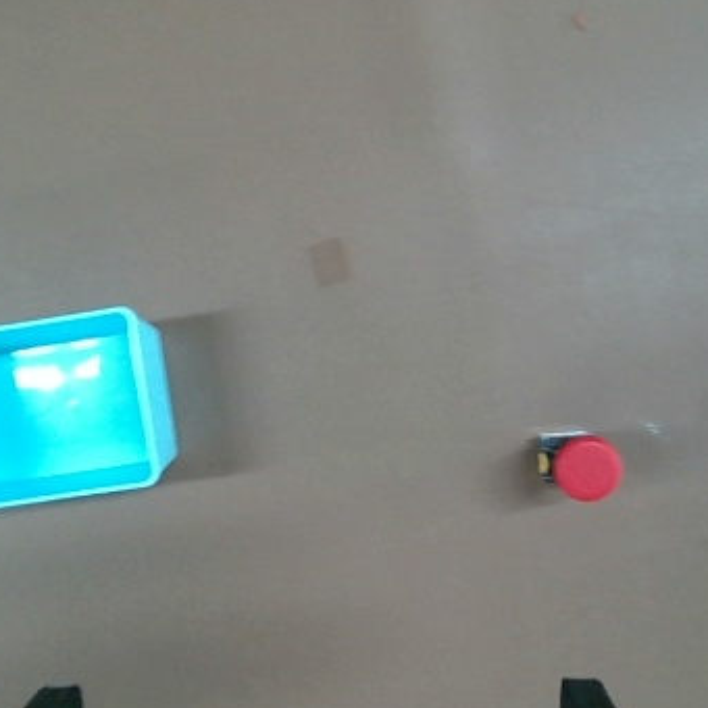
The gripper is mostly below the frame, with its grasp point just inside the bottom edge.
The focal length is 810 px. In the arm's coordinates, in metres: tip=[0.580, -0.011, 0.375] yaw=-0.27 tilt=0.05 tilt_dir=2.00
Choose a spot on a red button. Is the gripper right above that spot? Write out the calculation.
Red button: pixel (590, 469)
Spot straight below the gripper: (382, 459)
Gap right in the picture ≈ 0.124 m
Gap up in the picture ≈ 0.002 m
Picture right, in the arm's axes = (cos(yaw), sin(yaw)) = (cos(-0.27), sin(-0.27)) = (0.964, -0.267)
Picture up, in the arm's axes = (-sin(yaw), cos(yaw)) = (0.267, 0.964)
Move = gap right · picture right + gap up · picture up = 0.124 · (0.964, -0.267) + 0.002 · (0.267, 0.964) = (0.120, -0.031) m
Goal = tip + move = (0.580, -0.011) + (0.120, -0.031) = (0.700, -0.042) m
Distance to move = √(0.120² + (-0.031)²) = 0.124 m
Lined up (within 0.02 m)? 0.124 ≥ 0.02, so no
